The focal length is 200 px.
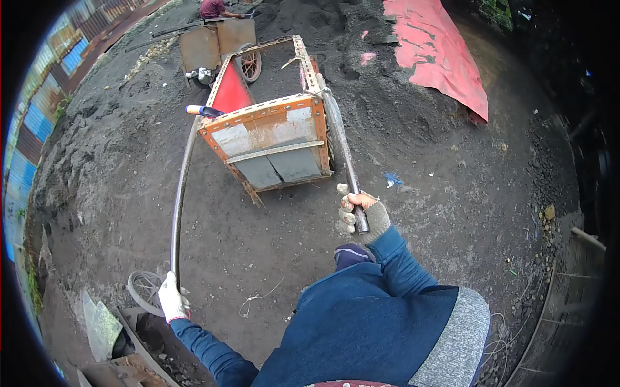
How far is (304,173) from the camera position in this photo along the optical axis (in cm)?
110.8

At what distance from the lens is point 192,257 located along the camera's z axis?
56.43 inches

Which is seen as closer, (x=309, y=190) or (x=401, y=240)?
(x=401, y=240)

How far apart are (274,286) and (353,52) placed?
2.291 metres

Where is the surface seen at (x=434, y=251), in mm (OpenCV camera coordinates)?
(945, 423, 1222)

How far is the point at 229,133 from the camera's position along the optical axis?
0.752m

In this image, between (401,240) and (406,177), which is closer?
(401,240)

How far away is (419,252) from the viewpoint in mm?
1245

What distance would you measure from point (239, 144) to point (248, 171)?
0.226 meters

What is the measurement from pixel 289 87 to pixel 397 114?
1192 millimetres

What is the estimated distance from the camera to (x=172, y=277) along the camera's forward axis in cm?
42.5

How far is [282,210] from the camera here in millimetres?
1505

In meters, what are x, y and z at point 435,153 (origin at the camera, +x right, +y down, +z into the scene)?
(1.133, -0.368, 1.469)

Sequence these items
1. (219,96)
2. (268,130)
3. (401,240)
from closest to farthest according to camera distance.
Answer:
(401,240)
(268,130)
(219,96)

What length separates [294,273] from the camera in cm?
132.2

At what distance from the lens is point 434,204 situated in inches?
53.09

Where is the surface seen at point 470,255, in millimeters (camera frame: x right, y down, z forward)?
(1282, 472, 1117)

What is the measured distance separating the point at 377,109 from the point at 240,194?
1.426 metres

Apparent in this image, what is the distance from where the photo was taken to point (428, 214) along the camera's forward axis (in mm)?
1327

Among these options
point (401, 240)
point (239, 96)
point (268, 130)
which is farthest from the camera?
point (239, 96)

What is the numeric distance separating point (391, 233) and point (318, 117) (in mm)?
547

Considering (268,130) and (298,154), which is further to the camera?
(298,154)

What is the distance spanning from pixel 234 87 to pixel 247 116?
25.71 inches
